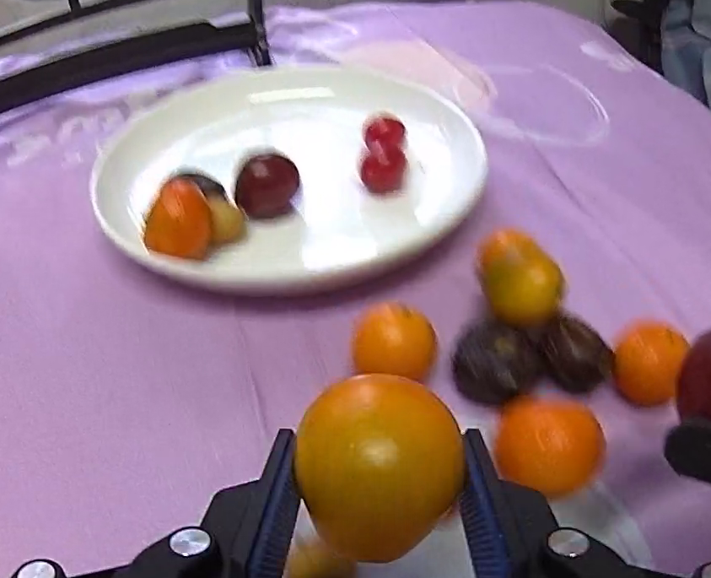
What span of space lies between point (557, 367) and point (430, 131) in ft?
0.697

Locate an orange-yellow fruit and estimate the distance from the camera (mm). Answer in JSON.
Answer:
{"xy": [379, 465], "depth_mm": 97}

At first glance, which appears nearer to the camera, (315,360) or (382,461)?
(382,461)

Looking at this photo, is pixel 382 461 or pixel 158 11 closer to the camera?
pixel 382 461

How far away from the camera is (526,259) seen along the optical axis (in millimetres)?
231

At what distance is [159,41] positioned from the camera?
431 millimetres

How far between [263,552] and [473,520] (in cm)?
4.6

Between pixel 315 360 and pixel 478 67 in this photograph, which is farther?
pixel 478 67

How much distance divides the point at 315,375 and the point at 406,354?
50mm

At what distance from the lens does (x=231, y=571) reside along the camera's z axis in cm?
7.2

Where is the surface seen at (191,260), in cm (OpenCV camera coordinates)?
(-8.9, -1.6, 27.0)

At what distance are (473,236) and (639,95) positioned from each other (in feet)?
1.010

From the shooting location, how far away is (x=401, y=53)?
1.552 feet

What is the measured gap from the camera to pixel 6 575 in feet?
0.536

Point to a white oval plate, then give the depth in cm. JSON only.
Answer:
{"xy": [428, 234], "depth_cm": 25.7}

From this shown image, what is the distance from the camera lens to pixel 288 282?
0.801 ft

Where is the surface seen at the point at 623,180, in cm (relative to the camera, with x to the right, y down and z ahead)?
(20.1, -8.4, 34.9)

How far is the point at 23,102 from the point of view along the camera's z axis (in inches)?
16.32

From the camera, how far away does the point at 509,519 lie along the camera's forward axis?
8.5 cm
